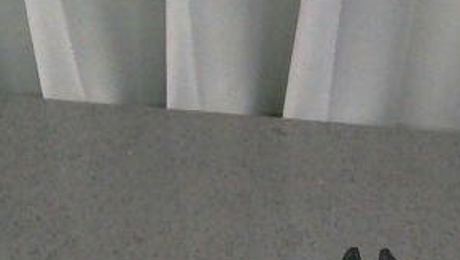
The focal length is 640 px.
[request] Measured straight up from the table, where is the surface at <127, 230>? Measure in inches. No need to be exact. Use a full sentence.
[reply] The surface at <127, 230> is 0 inches above the table.
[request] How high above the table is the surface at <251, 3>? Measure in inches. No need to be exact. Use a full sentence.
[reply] The surface at <251, 3> is 5 inches above the table.
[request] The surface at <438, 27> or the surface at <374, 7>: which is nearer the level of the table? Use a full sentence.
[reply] Of the surface at <438, 27> and the surface at <374, 7>, the surface at <438, 27> is lower.
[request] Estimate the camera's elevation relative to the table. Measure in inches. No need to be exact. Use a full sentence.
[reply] The camera is 13 inches above the table.
